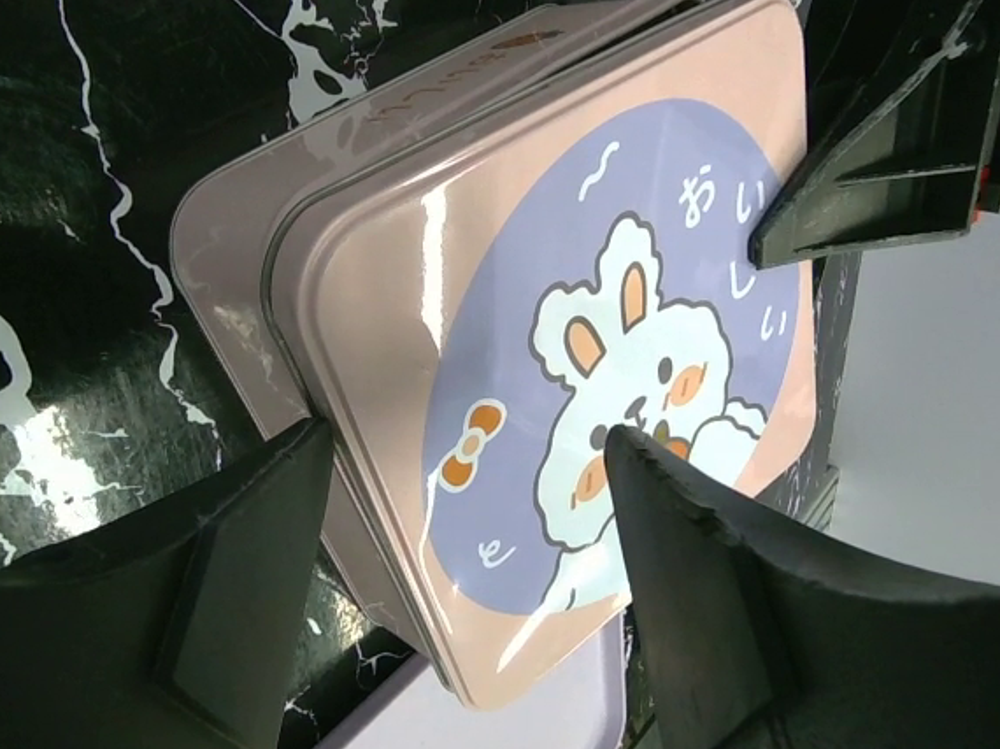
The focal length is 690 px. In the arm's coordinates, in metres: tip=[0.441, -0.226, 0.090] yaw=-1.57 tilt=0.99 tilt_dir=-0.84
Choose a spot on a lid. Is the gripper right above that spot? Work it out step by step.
Lid: at (532, 285)
Where the gripper would land: (431, 428)
Offset right in the image ≈ 0.027 m
Offset up in the image ≈ 0.031 m
Image right, in the arm's axes = (cos(yaw), sin(yaw)) = (cos(-1.57), sin(-1.57)) = (0.001, -1.000)
Image up, in the arm's axes = (-sin(yaw), cos(yaw)) = (1.000, 0.001)
Move = offset right × image right + offset up × image up = 0.027 × (0.001, -1.000) + 0.031 × (1.000, 0.001) = (0.031, -0.027) m
Target = tip + move = (0.441, -0.226) + (0.031, -0.027) = (0.472, -0.253) m
Length of the move = √(0.031² + (-0.027)²) = 0.041 m
Lined up (within 0.02 m)? 0.041 ≥ 0.02, so no
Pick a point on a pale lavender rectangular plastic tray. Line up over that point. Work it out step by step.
Pale lavender rectangular plastic tray: at (567, 723)
Where the gripper would land: (431, 428)
Offset right in the image ≈ 0.178 m
Offset up in the image ≈ -0.257 m
Image right, in the arm's axes = (cos(yaw), sin(yaw)) = (cos(-1.57), sin(-1.57)) = (0.001, -1.000)
Image up, in the arm's axes = (-sin(yaw), cos(yaw)) = (1.000, 0.001)
Move = offset right × image right + offset up × image up = 0.178 × (0.001, -1.000) + (-0.257) × (1.000, 0.001) = (-0.257, -0.178) m
Target = tip + move = (0.441, -0.226) + (-0.257, -0.178) = (0.184, -0.404) m
Length of the move = √((-0.257)² + (-0.178)²) = 0.313 m
Lined up before moving (within 0.02 m)? 0.313 ≥ 0.02, so no
